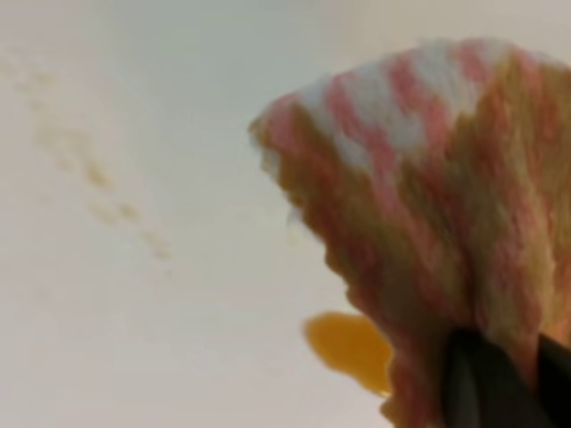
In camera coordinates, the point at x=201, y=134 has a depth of 0.19 metres.
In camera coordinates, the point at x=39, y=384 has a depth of 0.19 metres.
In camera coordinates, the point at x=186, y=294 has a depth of 0.20 metres.
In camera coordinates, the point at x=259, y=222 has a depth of 0.20 metres.
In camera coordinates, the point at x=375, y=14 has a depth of 0.20 metres.
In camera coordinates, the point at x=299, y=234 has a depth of 0.20 metres.
